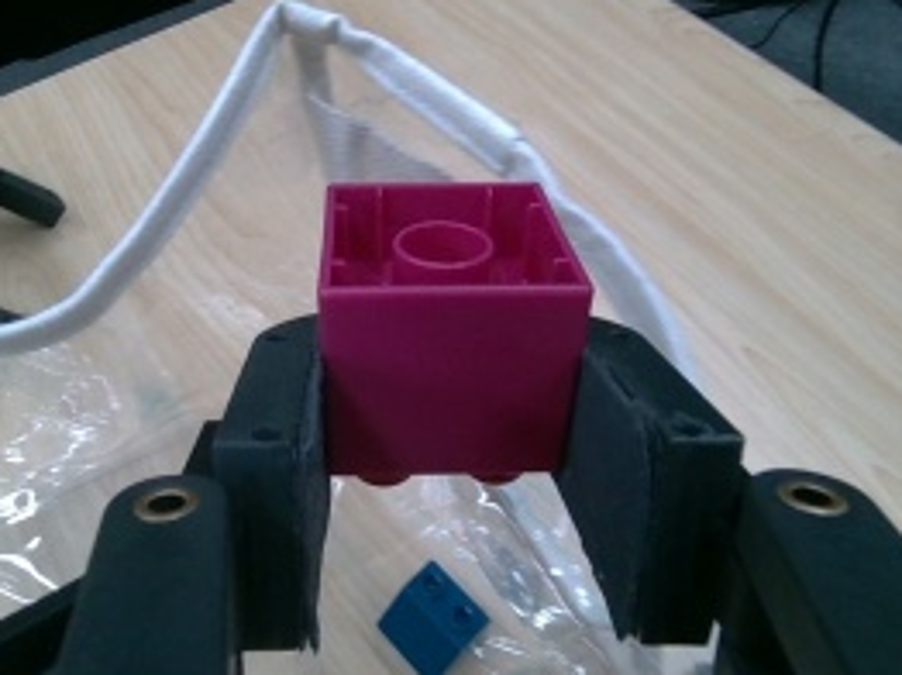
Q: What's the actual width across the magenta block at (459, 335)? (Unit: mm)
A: around 32mm
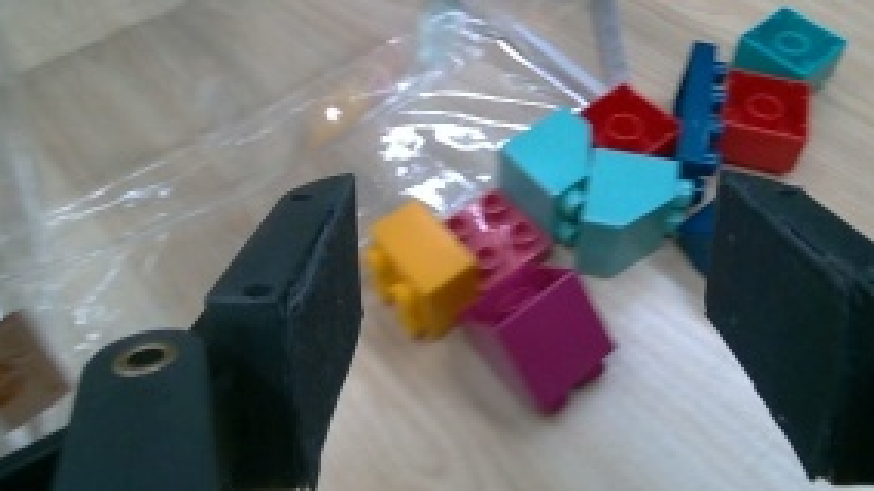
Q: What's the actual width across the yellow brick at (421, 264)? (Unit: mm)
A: around 39mm
